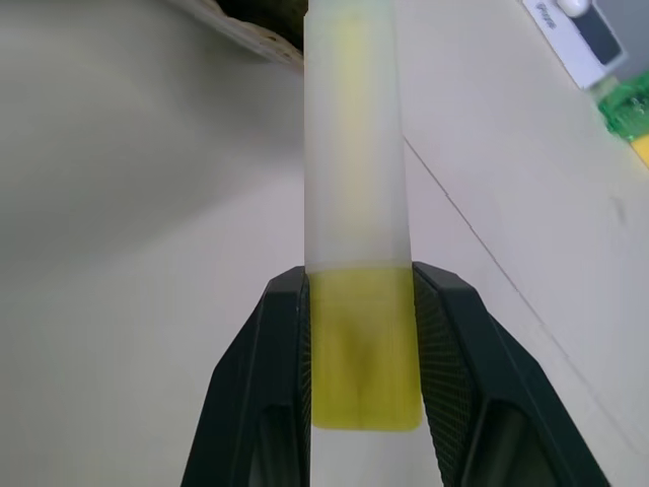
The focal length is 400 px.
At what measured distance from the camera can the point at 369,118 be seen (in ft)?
0.317

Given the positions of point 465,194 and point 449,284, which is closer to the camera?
point 449,284

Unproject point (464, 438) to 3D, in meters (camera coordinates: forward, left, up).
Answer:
(0.062, -0.023, -0.030)

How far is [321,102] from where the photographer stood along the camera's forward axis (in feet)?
0.325

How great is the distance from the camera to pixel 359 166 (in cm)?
9.4

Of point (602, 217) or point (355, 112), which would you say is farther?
point (602, 217)

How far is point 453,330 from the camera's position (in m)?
0.066

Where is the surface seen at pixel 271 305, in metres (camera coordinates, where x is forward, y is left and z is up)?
(0.075, 0.009, -0.012)

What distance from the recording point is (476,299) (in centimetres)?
7.3

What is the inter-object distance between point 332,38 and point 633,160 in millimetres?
533

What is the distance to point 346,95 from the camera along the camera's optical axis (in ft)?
0.320

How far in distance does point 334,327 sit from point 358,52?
0.221 ft

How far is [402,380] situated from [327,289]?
0.082 feet

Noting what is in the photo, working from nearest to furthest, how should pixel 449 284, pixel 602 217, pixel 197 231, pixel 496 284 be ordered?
pixel 449 284
pixel 197 231
pixel 496 284
pixel 602 217

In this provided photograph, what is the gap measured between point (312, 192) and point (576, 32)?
48.7 cm

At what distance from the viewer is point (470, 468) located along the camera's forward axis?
0.064m

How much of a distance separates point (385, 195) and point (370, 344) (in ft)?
0.111

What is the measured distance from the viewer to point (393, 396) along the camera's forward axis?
3.29 inches

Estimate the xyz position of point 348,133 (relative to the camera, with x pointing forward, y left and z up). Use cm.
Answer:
(9.6, -0.7, 2.6)

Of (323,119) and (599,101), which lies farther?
(599,101)

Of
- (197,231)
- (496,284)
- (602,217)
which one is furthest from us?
(602,217)

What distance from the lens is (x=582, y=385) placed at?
295 mm

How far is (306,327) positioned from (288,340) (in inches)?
0.55
